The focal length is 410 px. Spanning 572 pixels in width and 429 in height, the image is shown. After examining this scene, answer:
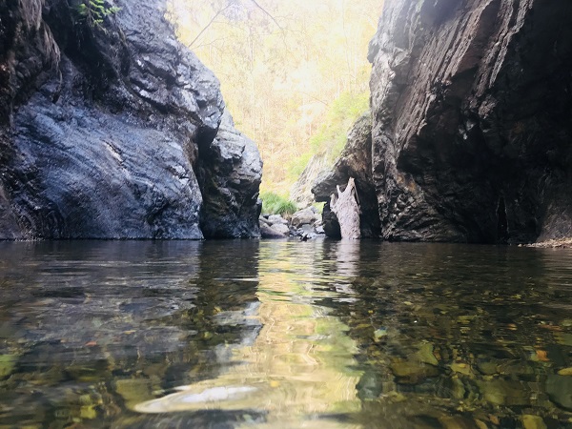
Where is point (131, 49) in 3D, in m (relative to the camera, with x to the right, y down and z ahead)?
(-4.07, -4.35, 10.80)

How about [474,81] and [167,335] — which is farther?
[474,81]

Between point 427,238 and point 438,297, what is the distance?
10154 millimetres

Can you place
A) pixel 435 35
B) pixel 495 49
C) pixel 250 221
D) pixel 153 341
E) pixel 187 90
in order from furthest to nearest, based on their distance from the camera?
1. pixel 250 221
2. pixel 187 90
3. pixel 435 35
4. pixel 495 49
5. pixel 153 341

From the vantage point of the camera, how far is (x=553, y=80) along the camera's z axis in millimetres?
7312

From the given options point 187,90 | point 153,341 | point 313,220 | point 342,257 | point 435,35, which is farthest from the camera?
point 313,220

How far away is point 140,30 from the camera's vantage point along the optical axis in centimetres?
1116

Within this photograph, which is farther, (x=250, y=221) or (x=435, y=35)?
(x=250, y=221)

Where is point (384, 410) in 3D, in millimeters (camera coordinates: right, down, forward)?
(182, 362, 759)

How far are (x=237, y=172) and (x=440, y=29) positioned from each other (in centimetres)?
781

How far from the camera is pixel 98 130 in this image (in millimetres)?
9156

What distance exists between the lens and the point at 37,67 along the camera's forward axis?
7.57m

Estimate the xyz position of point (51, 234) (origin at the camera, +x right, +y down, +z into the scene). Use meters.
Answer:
(-4.29, 0.36, 7.54)

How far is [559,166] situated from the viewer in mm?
7980

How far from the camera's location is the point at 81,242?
6703 mm

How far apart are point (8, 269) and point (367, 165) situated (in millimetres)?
13325

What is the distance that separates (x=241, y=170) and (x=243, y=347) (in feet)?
45.3

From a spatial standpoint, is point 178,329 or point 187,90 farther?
point 187,90

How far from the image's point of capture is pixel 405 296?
2.02 metres

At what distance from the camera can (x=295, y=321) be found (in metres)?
1.49

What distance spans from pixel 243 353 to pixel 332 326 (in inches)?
16.8

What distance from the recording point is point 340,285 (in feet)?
8.06

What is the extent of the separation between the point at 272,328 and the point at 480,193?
10.0 metres
